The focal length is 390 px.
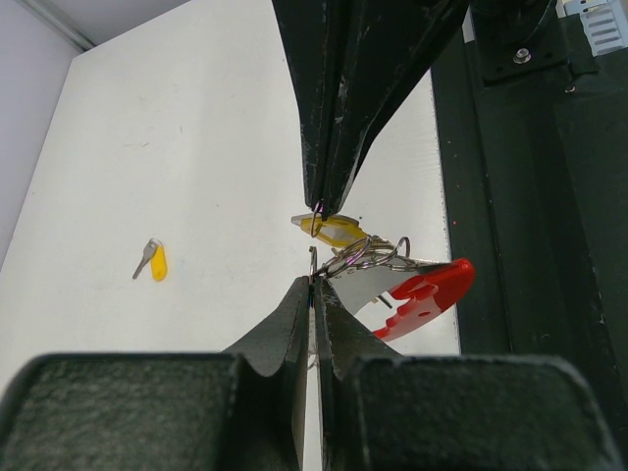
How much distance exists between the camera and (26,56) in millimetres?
703

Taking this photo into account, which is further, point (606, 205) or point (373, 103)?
point (606, 205)

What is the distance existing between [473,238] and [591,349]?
0.114 meters

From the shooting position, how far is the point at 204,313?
415 mm

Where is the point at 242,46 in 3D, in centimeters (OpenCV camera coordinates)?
(-10.6, -28.0, 54.9)

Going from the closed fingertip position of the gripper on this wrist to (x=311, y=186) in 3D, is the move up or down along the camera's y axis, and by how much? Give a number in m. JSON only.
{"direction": "up", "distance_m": 0.035}

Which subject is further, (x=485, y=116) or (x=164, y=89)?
(x=164, y=89)

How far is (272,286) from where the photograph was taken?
39.1 centimetres

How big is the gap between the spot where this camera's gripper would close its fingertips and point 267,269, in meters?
0.256

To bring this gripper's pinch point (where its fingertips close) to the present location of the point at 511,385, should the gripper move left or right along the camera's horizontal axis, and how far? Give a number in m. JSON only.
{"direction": "right", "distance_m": 0.018}

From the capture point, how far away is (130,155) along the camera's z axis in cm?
57.7

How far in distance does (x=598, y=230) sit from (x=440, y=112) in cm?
17.6

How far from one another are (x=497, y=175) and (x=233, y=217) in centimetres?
27.9

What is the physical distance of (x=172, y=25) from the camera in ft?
2.153

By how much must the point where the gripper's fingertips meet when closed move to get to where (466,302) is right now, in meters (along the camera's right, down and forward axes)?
(0.123, 0.032, 0.160)

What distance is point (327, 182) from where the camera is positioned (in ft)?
0.414

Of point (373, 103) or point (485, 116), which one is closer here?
point (373, 103)

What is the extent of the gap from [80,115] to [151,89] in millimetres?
175

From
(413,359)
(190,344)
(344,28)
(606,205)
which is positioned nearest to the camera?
(413,359)

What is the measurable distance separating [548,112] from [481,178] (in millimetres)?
78

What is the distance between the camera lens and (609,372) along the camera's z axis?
25.3 cm

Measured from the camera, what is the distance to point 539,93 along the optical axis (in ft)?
1.106

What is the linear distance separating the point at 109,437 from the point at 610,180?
36.0cm

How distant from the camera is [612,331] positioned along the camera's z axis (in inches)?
10.20

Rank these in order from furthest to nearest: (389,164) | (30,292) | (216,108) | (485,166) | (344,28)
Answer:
(30,292)
(216,108)
(389,164)
(485,166)
(344,28)

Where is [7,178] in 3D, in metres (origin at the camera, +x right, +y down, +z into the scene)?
(-0.527, -0.108, 0.649)

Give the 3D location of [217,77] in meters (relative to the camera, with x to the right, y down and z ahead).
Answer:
(-0.142, -0.237, 0.551)
